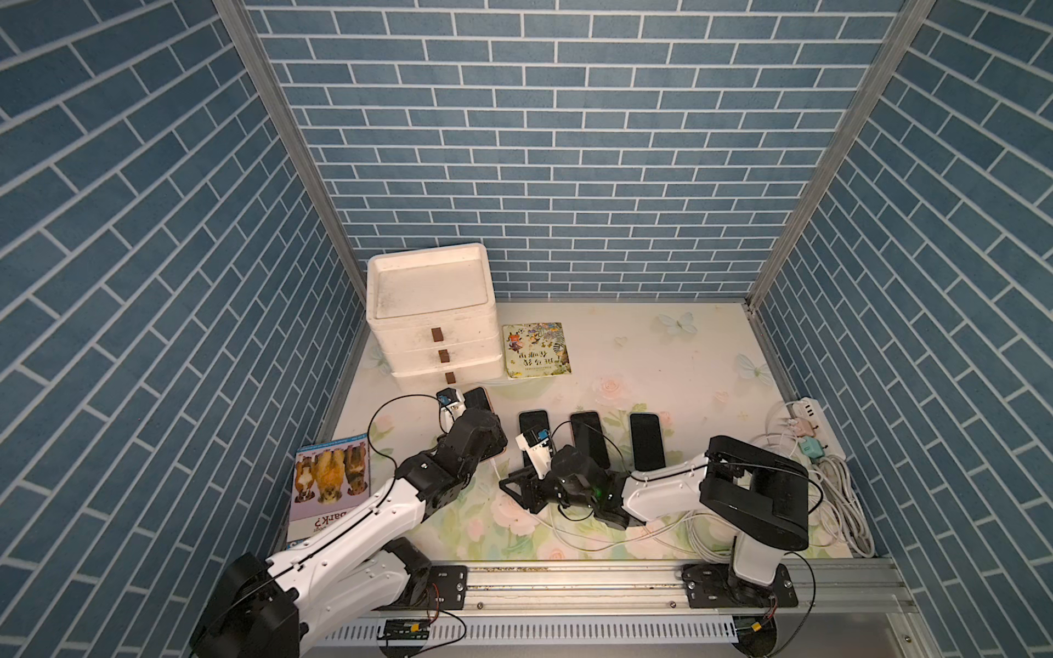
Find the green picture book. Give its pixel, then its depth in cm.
(536, 349), 111.4 cm
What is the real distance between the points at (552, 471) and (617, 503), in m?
0.114
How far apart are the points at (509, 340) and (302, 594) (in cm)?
76.4
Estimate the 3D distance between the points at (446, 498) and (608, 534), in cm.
38.9
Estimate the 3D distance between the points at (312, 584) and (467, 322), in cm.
54.4
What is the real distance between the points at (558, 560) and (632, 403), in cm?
39.8
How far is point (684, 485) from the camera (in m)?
0.533
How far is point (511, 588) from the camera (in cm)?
76.4
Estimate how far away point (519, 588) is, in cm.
76.4
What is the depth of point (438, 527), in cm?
82.4
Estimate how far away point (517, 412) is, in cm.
98.5
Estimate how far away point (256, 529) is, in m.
0.780
